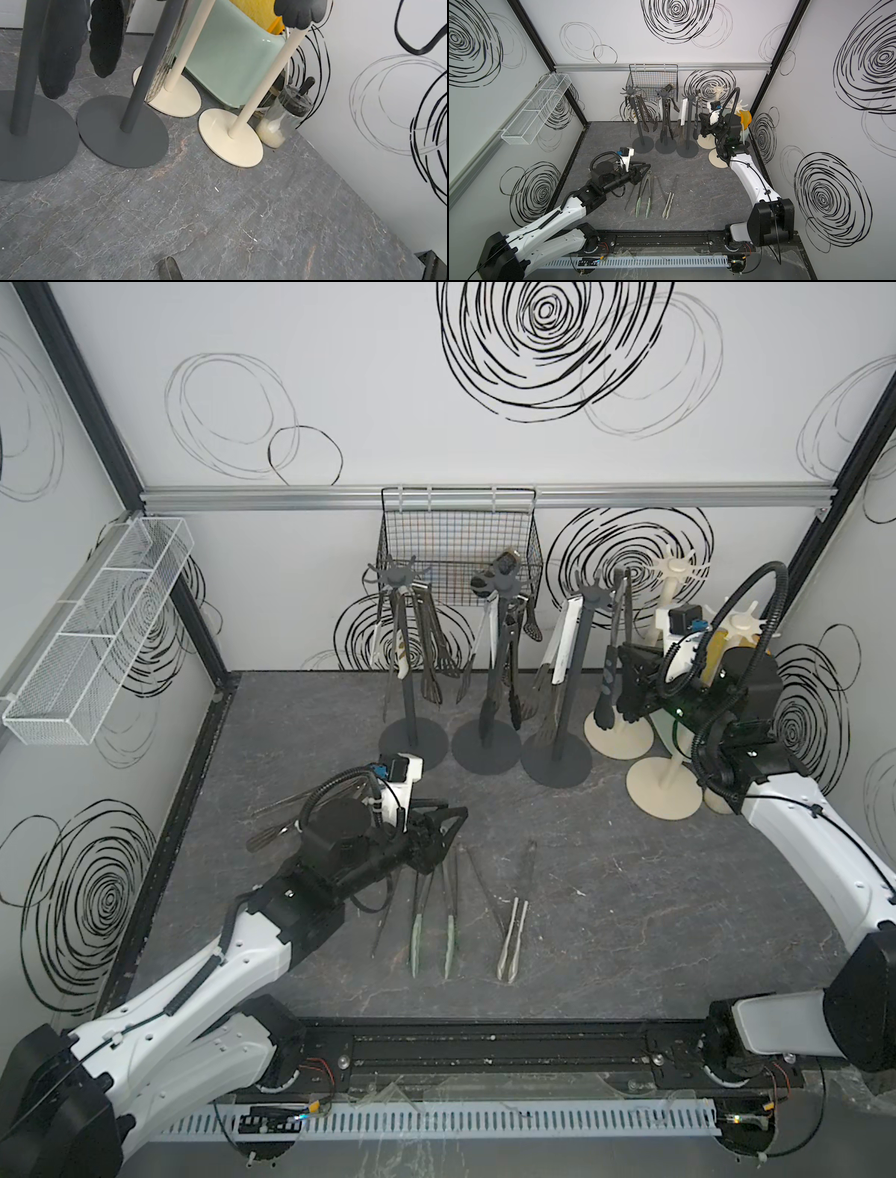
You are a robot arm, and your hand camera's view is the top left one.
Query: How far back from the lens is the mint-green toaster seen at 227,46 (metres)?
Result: 0.573 metres
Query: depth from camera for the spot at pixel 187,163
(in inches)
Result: 18.9 inches
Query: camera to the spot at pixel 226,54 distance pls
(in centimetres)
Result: 58.0 centimetres
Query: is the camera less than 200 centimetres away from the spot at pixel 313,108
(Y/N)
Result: Y
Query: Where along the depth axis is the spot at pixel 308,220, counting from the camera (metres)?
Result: 0.537 metres
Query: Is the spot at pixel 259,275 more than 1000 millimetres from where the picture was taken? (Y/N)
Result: N
